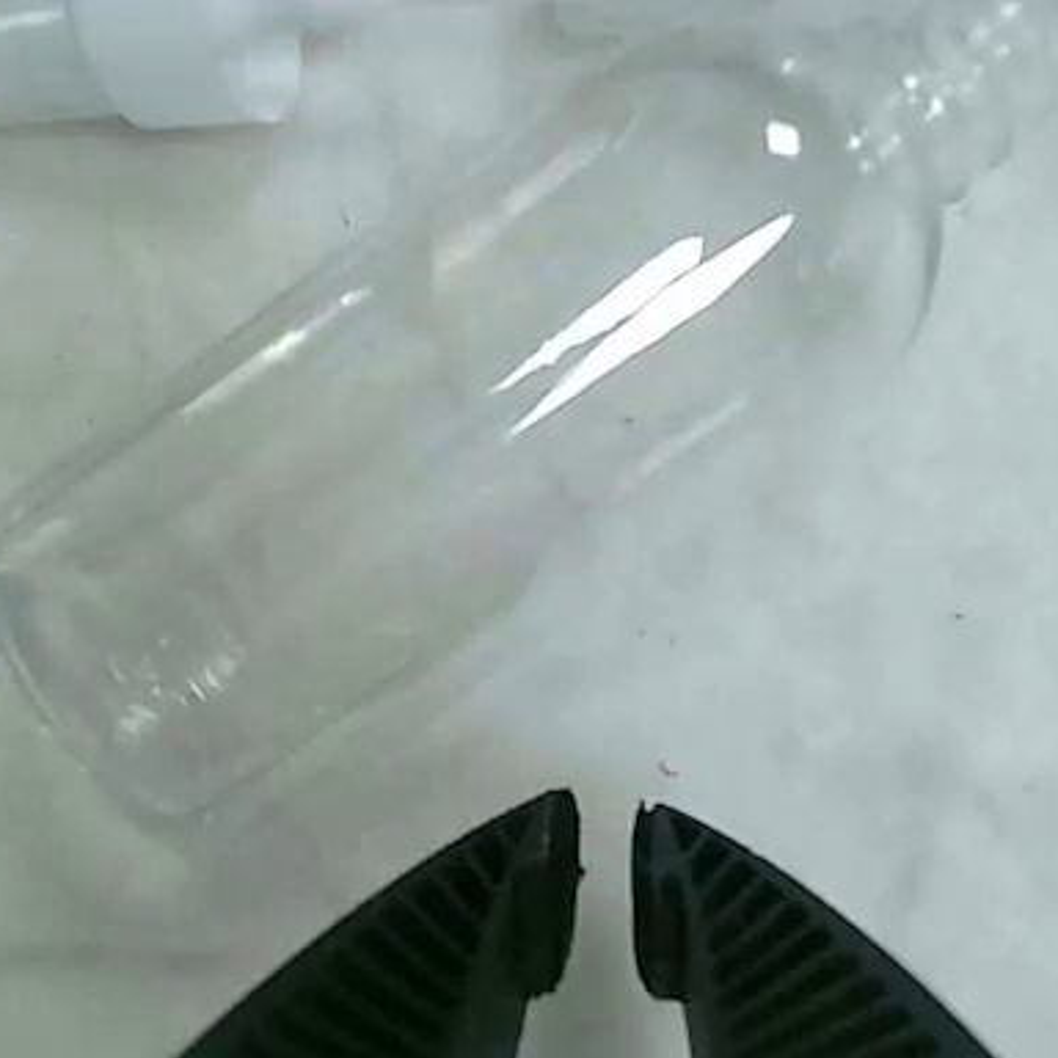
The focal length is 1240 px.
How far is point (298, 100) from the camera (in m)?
0.197
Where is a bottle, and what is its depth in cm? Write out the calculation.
Location: (695, 260)
Opposite edges: (24, 690), (946, 91)
Span in the image = sqrt((946 - 24)**2 + (690 - 91)**2) = 1099 px
Physical span ~ 17.0 cm
Depth = focal length * physical span / span in the image = 1240 * 17.0 / 1099 = 19.2 cm
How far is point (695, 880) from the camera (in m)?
0.124
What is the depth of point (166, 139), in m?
0.197
